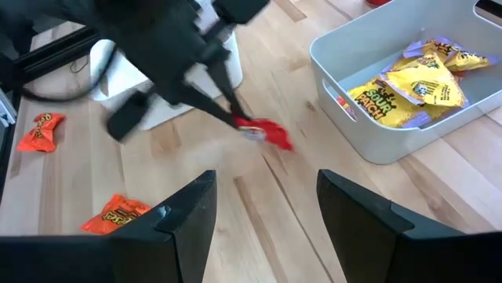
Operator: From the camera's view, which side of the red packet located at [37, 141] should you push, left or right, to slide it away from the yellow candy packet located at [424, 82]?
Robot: right
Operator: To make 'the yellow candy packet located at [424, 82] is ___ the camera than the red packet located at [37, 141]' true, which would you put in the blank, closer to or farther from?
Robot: closer to
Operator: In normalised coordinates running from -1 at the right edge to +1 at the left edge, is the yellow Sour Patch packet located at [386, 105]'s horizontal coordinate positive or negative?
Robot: negative
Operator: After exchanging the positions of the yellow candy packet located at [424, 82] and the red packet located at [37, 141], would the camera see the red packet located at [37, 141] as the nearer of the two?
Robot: yes
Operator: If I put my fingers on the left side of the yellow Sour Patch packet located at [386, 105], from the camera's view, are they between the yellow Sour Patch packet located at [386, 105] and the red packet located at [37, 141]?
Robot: yes
